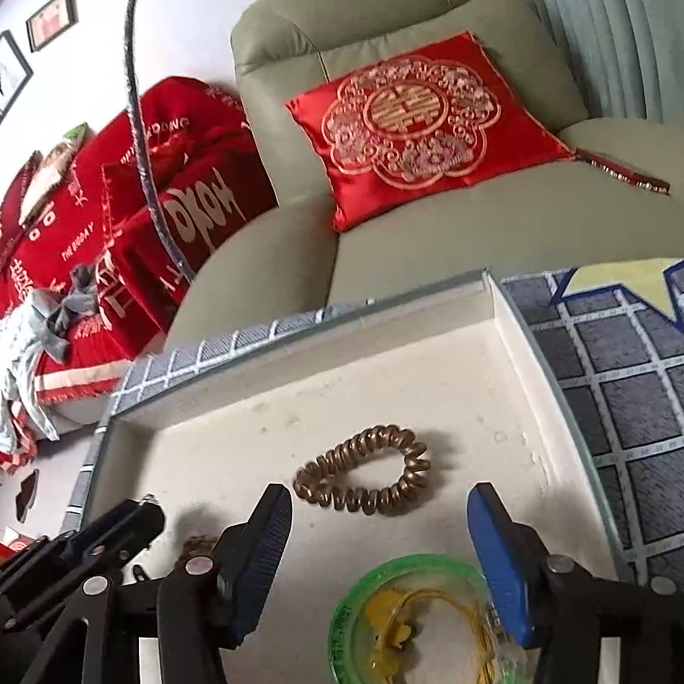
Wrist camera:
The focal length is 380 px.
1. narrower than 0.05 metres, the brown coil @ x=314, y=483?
yep
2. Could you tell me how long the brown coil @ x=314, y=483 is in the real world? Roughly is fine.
6 centimetres end to end.
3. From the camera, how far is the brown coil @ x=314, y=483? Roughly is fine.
It's roughly 17 centimetres from the lens.
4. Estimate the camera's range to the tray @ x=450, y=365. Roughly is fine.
I'd say 19 centimetres.
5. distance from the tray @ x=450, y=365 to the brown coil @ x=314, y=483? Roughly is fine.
roughly 9 centimetres
